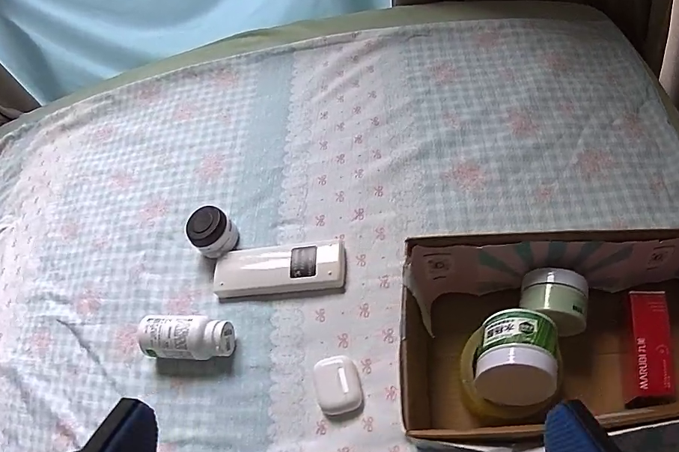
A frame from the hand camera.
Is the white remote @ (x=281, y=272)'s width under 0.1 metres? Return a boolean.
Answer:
true
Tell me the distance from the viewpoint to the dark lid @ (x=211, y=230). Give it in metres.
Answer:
0.523 metres, roughly.
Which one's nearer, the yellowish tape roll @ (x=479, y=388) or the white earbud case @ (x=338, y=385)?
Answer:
That would be the yellowish tape roll.
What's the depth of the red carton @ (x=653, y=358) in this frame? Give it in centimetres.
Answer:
Approximately 34.9 centimetres.
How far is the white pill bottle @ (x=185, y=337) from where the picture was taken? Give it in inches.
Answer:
The white pill bottle @ (x=185, y=337) sits about 18.3 inches away.
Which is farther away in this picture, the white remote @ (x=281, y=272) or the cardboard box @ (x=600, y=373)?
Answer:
The white remote is farther.
